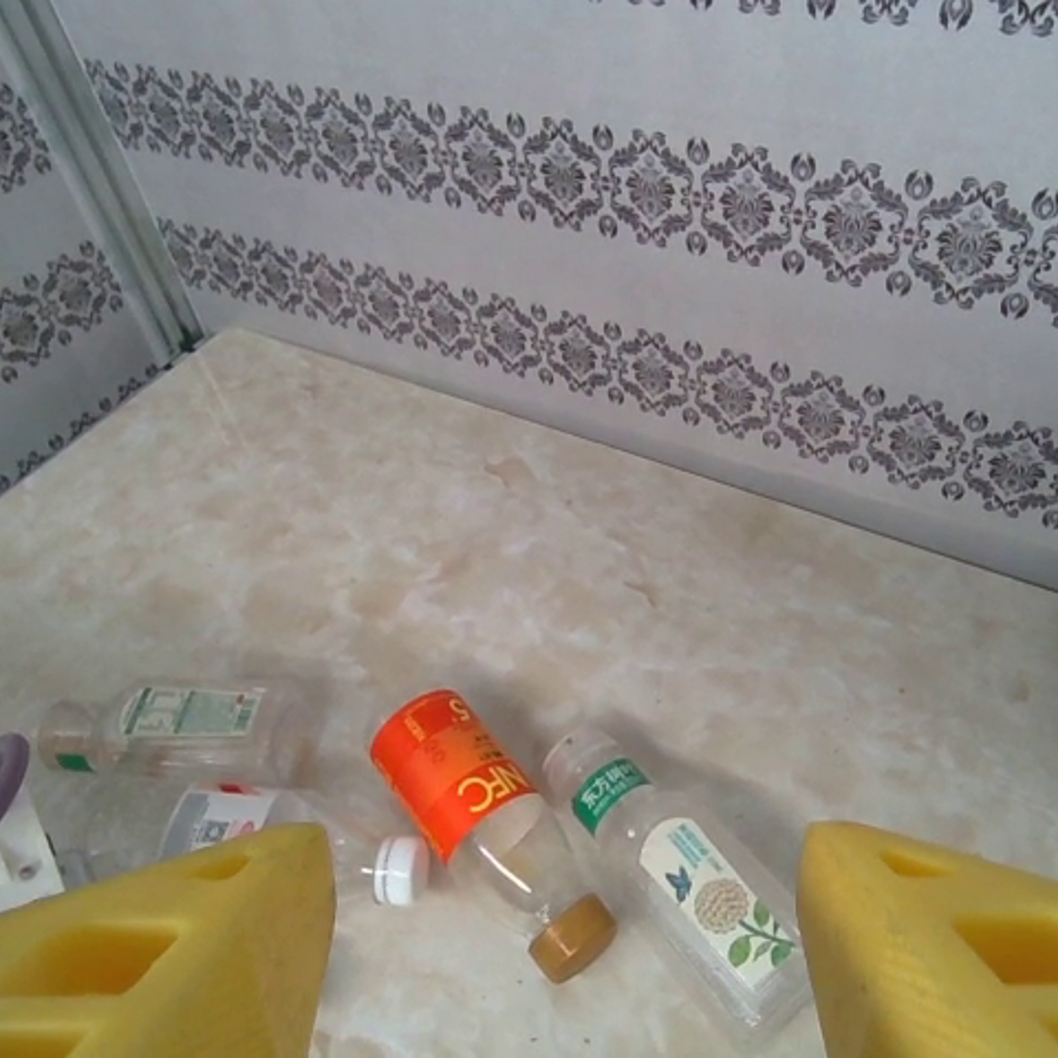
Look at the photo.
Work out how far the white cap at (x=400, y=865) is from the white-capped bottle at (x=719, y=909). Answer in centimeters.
Somewhere around 15.0 centimeters.

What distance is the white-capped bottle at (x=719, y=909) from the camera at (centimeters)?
It's about 37.2 centimeters away.

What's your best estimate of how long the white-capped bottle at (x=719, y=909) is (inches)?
6.2 inches or so.

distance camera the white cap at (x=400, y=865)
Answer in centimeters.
Roughly 41.1 centimeters from the viewpoint.

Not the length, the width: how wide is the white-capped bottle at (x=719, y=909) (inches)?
2.0 inches wide.

